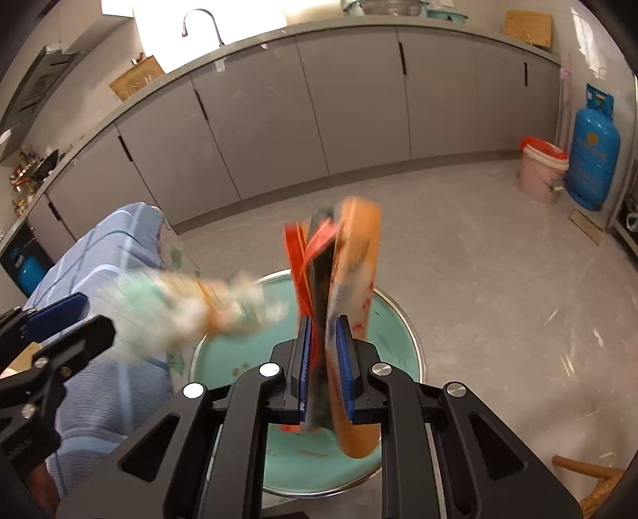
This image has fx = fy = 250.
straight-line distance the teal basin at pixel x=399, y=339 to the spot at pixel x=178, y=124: 107cm
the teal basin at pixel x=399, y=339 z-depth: 20cm
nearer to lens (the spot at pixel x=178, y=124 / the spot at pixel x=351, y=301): the spot at pixel x=351, y=301
